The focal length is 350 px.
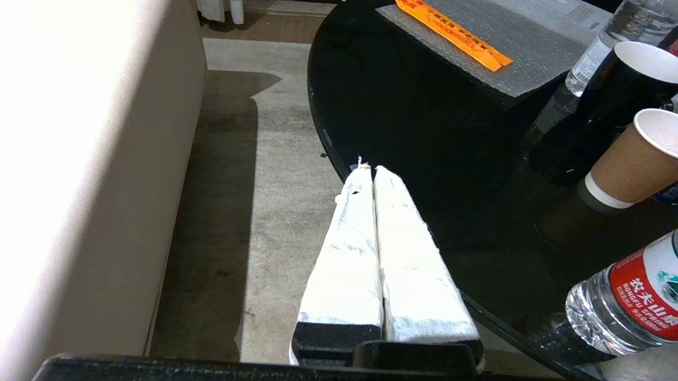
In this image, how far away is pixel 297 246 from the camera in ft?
2.614

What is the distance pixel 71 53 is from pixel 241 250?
471 millimetres

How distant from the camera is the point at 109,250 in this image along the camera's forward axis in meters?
0.383

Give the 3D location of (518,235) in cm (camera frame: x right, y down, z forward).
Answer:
(19.1, 4.1, 36.3)

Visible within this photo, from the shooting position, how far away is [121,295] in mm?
412

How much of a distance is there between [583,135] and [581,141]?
0.043 feet

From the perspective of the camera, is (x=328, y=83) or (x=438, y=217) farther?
(x=328, y=83)

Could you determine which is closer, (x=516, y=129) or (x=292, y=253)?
(x=516, y=129)

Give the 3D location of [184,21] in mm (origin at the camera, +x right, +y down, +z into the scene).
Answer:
(-302, -343, 666)

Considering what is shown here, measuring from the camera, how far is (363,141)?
0.417 m

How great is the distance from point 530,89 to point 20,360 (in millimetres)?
665

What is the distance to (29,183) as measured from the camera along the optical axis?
33.5cm

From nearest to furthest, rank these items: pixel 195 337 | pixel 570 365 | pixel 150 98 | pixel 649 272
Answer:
pixel 649 272
pixel 570 365
pixel 150 98
pixel 195 337

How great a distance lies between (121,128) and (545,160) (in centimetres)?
53.1

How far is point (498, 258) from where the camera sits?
342mm

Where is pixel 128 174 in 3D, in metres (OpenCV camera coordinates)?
(-0.265, -0.028, 0.430)

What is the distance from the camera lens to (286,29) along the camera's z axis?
53.98 inches

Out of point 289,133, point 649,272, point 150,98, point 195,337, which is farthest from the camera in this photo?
point 289,133

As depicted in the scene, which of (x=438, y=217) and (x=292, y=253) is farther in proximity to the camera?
(x=292, y=253)

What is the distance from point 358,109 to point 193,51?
475 mm

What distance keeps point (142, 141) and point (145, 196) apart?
0.253 ft

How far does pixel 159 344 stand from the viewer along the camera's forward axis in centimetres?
64.5

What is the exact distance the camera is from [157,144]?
52.6 cm
